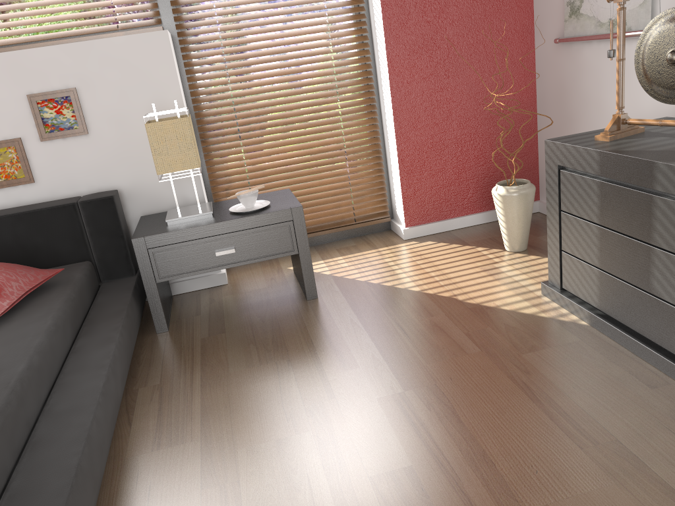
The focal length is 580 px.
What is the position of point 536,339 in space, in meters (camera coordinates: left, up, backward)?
(-0.67, -0.29, -1.97)

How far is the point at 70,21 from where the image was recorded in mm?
2745

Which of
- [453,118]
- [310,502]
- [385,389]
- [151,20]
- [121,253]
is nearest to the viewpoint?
[310,502]

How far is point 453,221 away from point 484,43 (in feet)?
3.05

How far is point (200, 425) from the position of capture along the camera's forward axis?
1.77 meters

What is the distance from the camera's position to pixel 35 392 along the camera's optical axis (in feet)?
5.30

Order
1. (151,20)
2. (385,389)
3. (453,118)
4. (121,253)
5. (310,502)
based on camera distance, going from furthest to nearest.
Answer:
(453,118) > (151,20) > (121,253) > (385,389) > (310,502)

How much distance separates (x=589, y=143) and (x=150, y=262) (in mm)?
1693

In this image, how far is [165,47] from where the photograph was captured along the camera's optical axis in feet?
8.38

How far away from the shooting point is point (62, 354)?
1.90 metres

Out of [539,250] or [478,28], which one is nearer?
[539,250]

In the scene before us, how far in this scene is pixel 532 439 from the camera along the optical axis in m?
1.50

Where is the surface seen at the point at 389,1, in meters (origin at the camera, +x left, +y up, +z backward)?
(-0.25, 1.21, -2.80)

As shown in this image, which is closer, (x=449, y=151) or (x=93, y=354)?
(x=93, y=354)

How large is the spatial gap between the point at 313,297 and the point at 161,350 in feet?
2.21

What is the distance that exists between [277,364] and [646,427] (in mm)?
1155

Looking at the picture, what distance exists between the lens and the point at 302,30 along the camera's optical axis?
2.93 metres

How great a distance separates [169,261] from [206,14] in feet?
4.11

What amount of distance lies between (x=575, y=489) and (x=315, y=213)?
2153 mm

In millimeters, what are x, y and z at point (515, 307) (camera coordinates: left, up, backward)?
(-675, -207, -2221)

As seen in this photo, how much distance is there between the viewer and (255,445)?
164 cm

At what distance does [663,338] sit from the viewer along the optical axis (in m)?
1.69

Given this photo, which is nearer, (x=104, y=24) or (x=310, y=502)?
(x=310, y=502)
